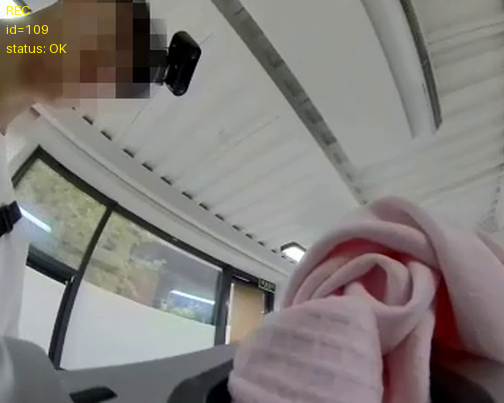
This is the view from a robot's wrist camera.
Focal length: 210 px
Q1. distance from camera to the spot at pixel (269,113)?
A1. 165 cm

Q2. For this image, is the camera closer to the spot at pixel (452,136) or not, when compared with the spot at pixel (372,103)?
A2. No

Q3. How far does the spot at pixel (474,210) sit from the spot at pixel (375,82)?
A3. 259 cm

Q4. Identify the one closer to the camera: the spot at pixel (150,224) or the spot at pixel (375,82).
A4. The spot at pixel (375,82)

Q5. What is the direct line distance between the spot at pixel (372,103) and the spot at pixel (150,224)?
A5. 251 cm

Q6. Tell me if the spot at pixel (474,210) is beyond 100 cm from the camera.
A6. Yes

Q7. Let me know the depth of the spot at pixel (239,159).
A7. 203 cm

